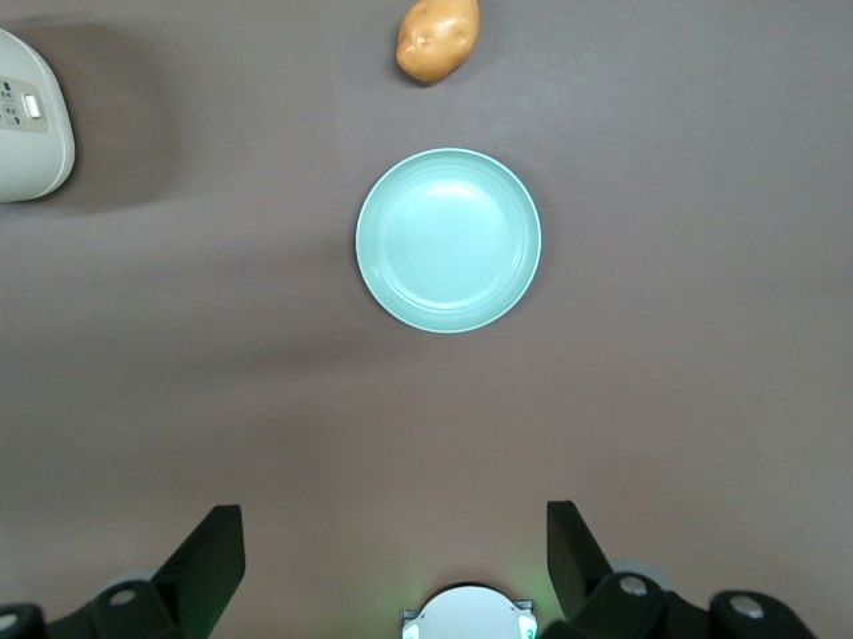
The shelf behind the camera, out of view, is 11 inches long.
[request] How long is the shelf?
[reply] The shelf is 11 inches long.
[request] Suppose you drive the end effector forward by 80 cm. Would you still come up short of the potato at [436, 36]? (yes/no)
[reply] No
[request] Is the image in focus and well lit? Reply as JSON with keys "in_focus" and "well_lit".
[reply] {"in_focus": true, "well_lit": true}
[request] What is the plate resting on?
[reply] The plate is resting on a plain grey surface.
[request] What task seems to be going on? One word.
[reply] Grasping
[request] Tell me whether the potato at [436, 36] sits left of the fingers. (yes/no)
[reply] No
